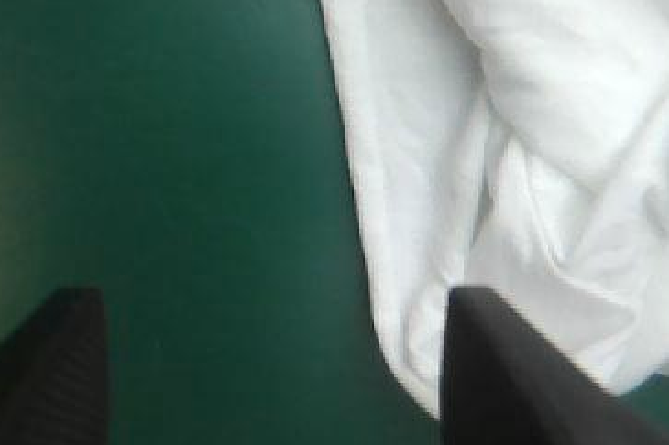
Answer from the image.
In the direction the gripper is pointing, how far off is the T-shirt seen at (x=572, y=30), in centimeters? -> Around 13 cm to go.
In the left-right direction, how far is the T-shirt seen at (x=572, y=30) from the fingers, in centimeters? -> For the T-shirt seen at (x=572, y=30): 8 cm to the right.
